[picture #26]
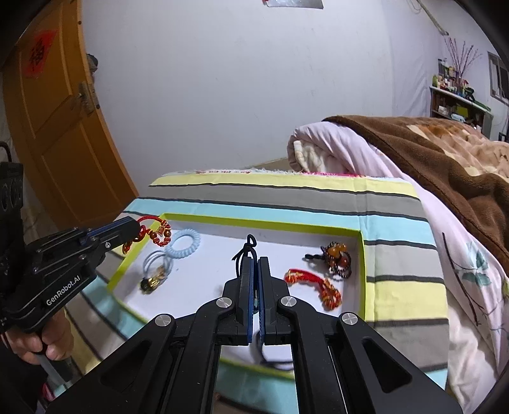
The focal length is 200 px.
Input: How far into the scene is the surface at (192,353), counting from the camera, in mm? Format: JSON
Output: {"estimate_mm": 49}
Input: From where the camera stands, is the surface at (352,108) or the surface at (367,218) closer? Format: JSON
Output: {"estimate": "surface at (367,218)"}
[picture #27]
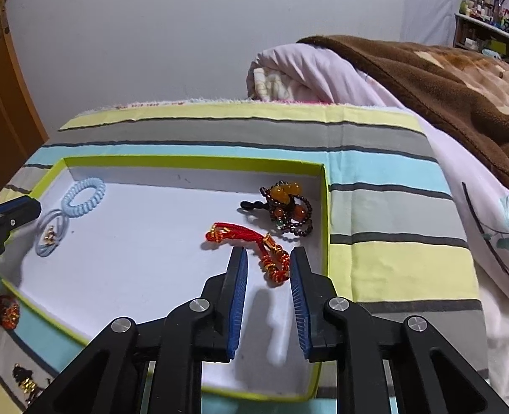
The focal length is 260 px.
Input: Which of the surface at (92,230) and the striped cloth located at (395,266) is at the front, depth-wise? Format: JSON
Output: {"estimate": "striped cloth located at (395,266)"}
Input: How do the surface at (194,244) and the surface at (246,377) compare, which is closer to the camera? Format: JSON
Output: {"estimate": "surface at (246,377)"}
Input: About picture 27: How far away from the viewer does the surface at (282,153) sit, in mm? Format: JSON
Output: {"estimate_mm": 246}
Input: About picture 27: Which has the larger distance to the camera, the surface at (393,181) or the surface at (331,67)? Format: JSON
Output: {"estimate": "surface at (331,67)"}
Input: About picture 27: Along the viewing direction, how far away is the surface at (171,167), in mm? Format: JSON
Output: {"estimate_mm": 212}
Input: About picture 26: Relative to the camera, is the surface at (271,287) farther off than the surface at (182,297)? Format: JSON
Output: {"estimate": false}
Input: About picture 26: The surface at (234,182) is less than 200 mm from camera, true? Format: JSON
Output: {"estimate": false}
